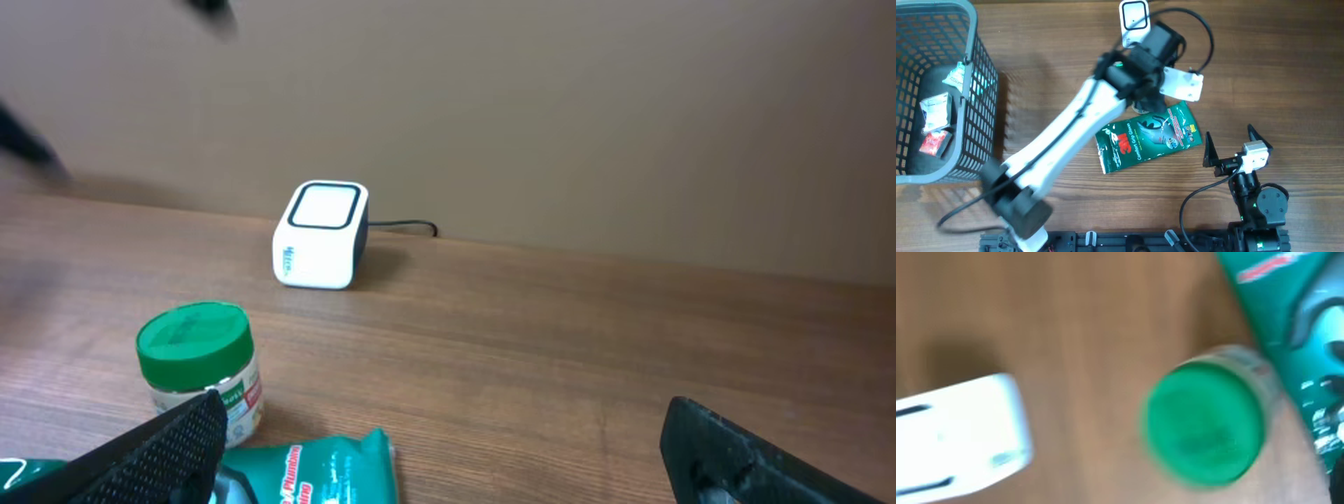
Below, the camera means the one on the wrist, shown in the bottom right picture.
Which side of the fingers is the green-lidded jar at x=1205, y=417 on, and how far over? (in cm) Right by 5.2 centimeters
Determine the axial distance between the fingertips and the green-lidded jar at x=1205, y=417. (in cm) Approx. 11.3 centimeters
